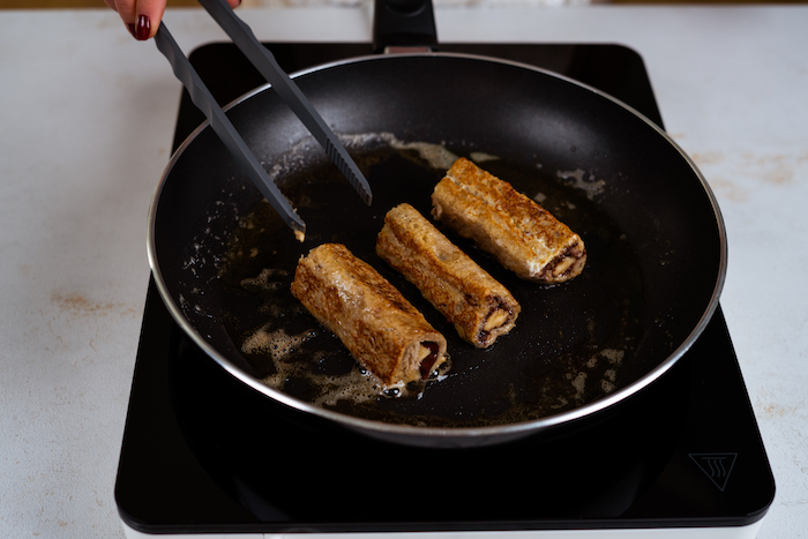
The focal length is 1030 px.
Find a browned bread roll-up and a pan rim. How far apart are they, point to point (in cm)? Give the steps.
Browned bread roll-up: pixel (368, 315), depth ≈ 51.9 cm
Pan rim: pixel (433, 431), depth ≈ 43.7 cm
Difference across the image ≈ 5.5 cm
Depth difference = 51.9 − 43.7 = 8.2 cm
Total distance = √(difference across the image² + depth difference²) = √(5.5² + 8.2²) = 9.9 cm
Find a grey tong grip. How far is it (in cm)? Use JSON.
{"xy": [226, 129], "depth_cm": 50.0}
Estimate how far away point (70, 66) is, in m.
0.72
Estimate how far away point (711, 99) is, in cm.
72.0
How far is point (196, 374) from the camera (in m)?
0.51
